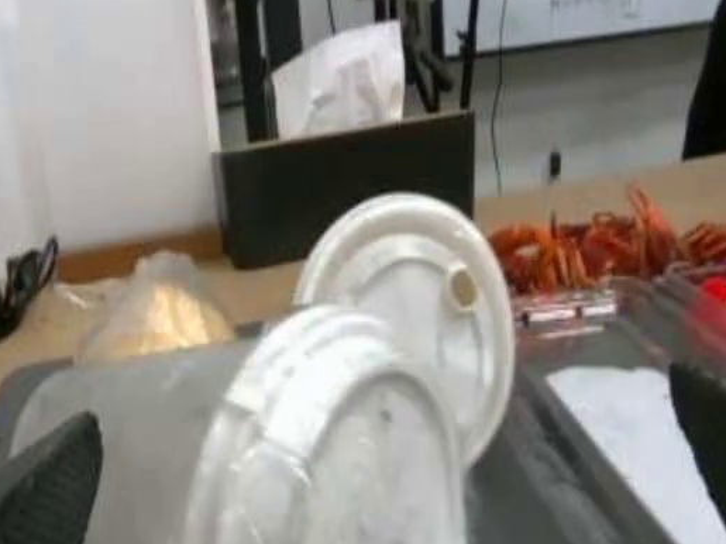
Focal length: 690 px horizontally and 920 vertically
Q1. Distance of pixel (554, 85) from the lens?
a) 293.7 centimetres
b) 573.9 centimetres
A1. a)

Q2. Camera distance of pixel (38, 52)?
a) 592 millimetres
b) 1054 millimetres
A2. a)

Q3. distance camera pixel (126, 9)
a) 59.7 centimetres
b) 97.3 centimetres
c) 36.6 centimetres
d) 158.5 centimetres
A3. a)

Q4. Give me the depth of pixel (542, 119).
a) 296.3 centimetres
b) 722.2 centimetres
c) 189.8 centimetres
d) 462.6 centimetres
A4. a)

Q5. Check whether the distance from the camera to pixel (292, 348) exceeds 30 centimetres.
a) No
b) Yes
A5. a)

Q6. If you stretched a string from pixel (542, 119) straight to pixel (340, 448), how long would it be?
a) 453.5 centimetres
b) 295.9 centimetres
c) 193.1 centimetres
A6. b)

